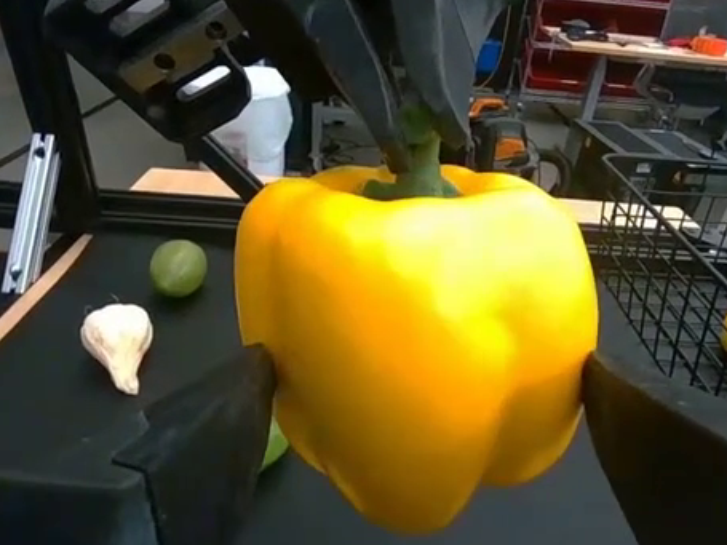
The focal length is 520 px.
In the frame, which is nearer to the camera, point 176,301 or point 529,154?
point 176,301

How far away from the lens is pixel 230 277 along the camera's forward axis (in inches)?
19.67

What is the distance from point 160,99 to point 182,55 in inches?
0.96

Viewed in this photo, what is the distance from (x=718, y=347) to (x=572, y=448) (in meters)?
0.209

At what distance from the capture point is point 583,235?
0.581 metres

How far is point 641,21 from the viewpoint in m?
3.241

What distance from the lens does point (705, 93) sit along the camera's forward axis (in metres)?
3.121

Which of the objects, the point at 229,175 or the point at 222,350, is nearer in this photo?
the point at 222,350

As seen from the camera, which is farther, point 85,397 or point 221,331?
point 221,331

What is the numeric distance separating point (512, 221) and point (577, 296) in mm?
20

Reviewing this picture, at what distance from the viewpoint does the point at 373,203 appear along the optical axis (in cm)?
9.5

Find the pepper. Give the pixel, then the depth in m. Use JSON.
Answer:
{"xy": [413, 325], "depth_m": 0.086}

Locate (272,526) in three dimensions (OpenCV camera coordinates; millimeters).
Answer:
(-52, 144, 293)

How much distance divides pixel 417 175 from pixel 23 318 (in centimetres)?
44.4

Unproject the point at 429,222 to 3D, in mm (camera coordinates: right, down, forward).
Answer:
(11, -9, 91)

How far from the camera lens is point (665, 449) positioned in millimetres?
76

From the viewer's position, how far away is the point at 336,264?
0.089 m

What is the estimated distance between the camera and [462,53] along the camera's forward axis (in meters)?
0.109
